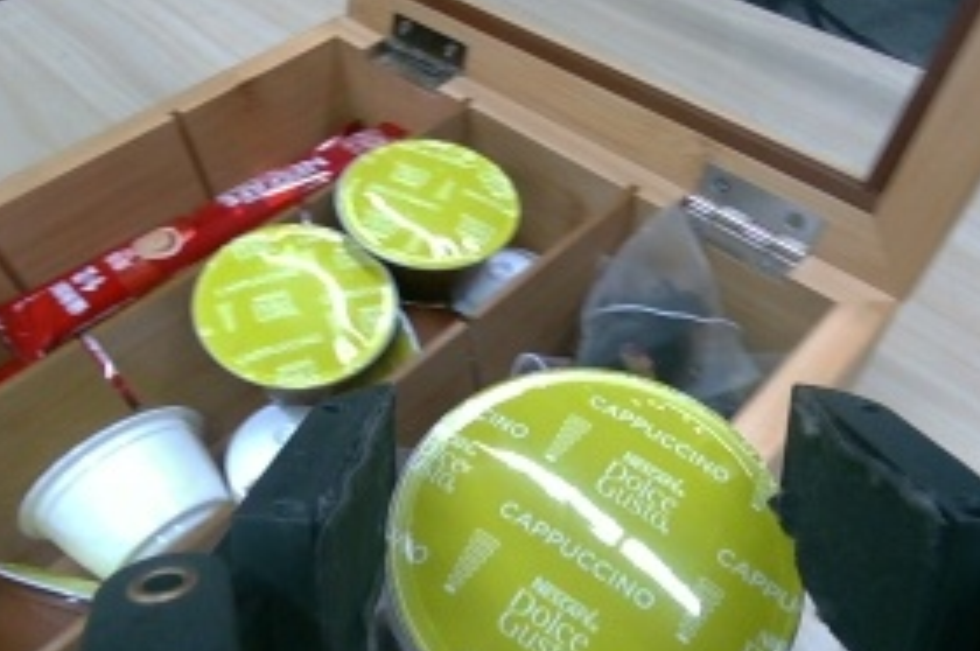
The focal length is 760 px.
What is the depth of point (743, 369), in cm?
20.2
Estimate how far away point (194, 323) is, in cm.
19.7
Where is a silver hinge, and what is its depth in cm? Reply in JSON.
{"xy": [750, 222], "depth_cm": 21.6}
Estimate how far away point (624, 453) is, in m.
0.09
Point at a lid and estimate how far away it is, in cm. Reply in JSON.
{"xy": [295, 302], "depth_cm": 20.4}
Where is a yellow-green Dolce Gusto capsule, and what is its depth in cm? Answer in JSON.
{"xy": [600, 589], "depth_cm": 8.3}
